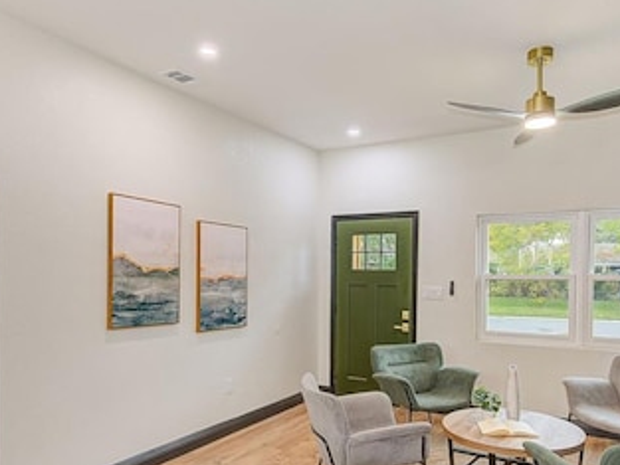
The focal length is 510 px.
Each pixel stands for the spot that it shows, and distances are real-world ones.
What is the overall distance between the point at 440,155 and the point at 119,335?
11.9 feet

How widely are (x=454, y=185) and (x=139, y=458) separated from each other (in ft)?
12.7

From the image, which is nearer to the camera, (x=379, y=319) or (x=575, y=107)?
(x=575, y=107)

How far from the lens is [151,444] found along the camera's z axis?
383 centimetres

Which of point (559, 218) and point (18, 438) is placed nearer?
point (18, 438)

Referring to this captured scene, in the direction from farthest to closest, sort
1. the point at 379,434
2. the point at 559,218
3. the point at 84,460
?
the point at 559,218 > the point at 84,460 > the point at 379,434

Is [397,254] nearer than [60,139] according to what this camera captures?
No

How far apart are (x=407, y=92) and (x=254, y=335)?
8.69 feet

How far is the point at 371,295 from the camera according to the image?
5.75 meters

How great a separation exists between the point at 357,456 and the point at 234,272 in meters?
2.40

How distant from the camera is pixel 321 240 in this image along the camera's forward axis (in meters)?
6.09

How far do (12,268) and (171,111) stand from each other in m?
1.77

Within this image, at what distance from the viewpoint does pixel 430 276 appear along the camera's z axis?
17.7 ft

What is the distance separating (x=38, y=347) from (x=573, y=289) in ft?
14.5

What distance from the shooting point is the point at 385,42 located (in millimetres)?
3374

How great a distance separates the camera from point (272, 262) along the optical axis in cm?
534

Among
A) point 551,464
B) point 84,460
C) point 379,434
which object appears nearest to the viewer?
point 551,464

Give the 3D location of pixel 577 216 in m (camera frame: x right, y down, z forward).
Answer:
(2.51, -0.13, 4.75)

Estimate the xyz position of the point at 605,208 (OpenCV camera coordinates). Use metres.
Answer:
(2.67, -0.19, 4.58)

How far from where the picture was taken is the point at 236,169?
4905mm

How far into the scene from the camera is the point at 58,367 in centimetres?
325

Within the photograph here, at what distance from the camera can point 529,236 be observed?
499 cm

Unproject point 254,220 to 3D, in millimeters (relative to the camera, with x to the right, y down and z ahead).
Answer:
(-537, -89, 5096)
